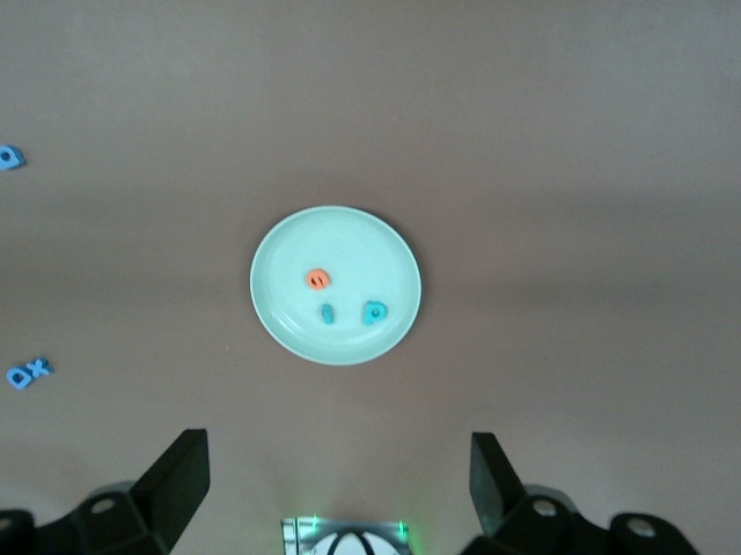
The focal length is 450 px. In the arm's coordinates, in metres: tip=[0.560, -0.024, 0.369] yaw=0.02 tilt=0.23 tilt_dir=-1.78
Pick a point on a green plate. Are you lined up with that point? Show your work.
Green plate: at (278, 249)
Spot straight below the gripper: (376, 227)
Error right in the picture: about -0.115 m
Error up in the picture: about -0.027 m
Picture right, in the arm's axes = (cos(yaw), sin(yaw)) = (cos(0.02), sin(0.02)) = (1.000, 0.020)
Picture up, in the arm's axes = (-sin(yaw), cos(yaw)) = (-0.020, 1.000)
Move = error right * picture right + error up * picture up = -0.115 * (1.000, 0.020) + (-0.027) * (-0.020, 1.000) = (-0.114, -0.029) m
Goal = tip + move = (0.560, -0.024) + (-0.114, -0.029) = (0.446, -0.053) m
Length of the move = sqrt((-0.114)^2 + (-0.029)^2) = 0.118 m
Lined up (within 0.02 m)? 0.118 >= 0.02, so no
